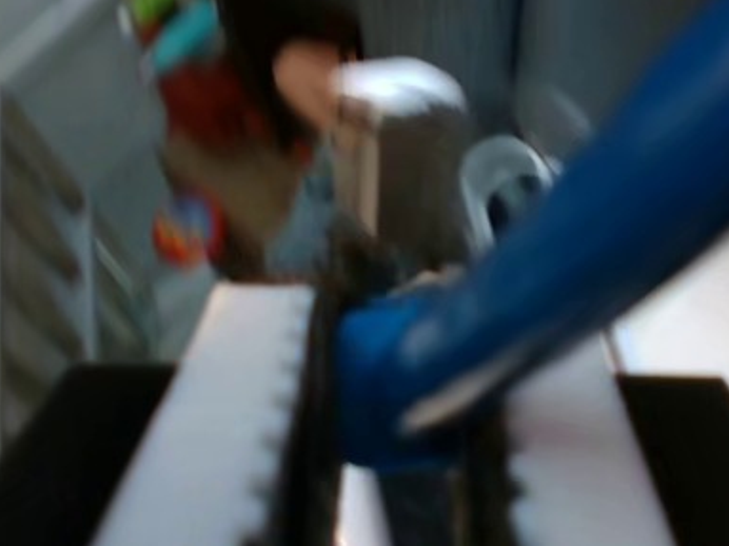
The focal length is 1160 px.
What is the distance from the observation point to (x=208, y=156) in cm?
399.7

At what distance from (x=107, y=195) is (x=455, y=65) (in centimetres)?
341.4

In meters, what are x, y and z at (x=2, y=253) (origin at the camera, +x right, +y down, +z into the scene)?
(-1.136, -0.057, 3.752)

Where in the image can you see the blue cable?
(663, 177)

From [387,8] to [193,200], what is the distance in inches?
128.77

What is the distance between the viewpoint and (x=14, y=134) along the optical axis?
12.809 ft

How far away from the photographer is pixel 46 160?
4.125m

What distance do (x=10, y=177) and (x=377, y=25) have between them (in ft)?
9.460

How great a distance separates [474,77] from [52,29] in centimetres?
274.5

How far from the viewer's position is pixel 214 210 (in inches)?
168.55

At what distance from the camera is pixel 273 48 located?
295.0cm

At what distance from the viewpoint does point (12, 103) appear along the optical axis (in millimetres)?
3833

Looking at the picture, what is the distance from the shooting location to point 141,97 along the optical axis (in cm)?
418.8

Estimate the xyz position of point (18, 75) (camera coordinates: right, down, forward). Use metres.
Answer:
(-1.083, -0.618, 3.764)

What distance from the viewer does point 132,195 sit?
4553 millimetres
